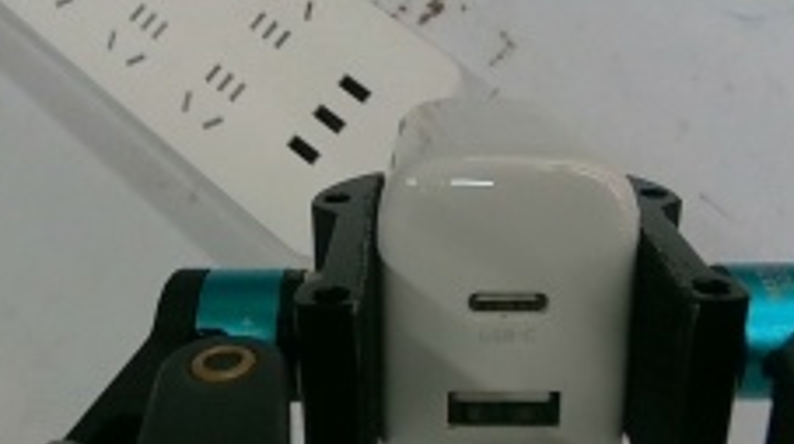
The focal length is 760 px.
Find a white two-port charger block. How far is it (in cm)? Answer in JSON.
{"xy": [508, 218], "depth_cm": 8.7}
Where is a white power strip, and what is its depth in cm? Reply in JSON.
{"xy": [232, 43], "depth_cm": 27.9}
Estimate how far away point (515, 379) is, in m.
0.09
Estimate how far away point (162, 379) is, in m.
0.07
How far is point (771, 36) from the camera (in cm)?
27.9
